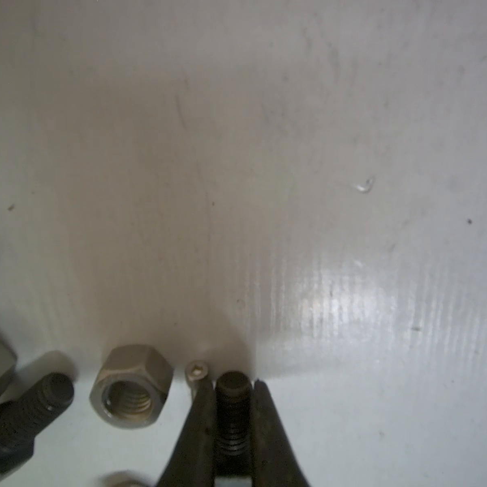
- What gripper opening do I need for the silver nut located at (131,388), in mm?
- Somewhere near 24 millimeters.
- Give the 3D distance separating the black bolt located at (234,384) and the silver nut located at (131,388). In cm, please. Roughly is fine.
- 4 centimeters or so.
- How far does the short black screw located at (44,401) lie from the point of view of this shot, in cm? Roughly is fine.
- That's 9 centimeters.
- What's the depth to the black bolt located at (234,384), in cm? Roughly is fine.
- Roughly 9 centimeters from the viewpoint.
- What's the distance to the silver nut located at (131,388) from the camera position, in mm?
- Roughly 96 millimeters.
